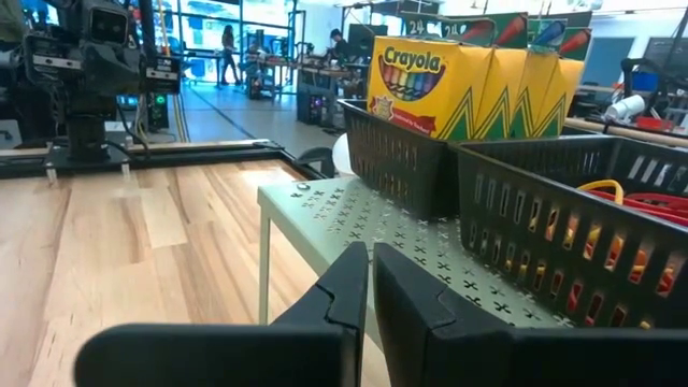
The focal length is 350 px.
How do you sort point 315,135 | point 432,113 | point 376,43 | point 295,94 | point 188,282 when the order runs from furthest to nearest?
point 295,94 > point 315,135 > point 188,282 > point 376,43 > point 432,113

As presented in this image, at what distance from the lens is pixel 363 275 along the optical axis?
79 millimetres

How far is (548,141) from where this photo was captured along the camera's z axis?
194mm

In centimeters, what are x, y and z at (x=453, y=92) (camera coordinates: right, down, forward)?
(5.9, -5.4, 18.3)

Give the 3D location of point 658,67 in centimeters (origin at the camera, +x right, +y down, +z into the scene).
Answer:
(219.8, -88.8, 238.2)

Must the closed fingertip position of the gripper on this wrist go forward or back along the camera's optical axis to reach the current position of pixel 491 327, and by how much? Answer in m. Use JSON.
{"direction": "back", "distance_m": 0.052}

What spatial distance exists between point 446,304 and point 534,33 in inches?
7.95

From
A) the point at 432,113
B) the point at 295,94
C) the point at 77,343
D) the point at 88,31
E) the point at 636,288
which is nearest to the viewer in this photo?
the point at 636,288

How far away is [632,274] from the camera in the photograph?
10.7 centimetres

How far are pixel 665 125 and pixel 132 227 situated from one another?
9.220ft

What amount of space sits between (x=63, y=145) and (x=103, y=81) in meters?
0.313

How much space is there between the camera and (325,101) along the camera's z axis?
4822 millimetres

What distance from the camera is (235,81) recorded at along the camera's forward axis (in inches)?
177.32

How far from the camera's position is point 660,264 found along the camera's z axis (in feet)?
0.328

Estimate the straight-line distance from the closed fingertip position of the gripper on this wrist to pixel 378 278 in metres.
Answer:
0.020

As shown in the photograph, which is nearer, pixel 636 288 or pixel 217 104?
pixel 636 288

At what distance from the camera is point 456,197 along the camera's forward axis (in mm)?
200

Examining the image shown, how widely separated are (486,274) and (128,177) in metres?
0.630

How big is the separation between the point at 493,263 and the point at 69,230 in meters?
0.492

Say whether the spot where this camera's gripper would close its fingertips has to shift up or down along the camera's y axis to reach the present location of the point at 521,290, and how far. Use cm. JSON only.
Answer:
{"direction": "down", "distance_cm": 2.2}

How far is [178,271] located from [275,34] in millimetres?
4554

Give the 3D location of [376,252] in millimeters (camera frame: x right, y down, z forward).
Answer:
(10, 16, 97)

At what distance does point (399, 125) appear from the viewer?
7.65 inches

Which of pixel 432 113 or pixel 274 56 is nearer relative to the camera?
pixel 432 113

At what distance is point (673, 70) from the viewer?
2.399 metres

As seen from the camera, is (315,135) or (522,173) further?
(315,135)

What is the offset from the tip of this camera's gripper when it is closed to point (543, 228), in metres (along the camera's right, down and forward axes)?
(0.066, -0.006, 0.021)
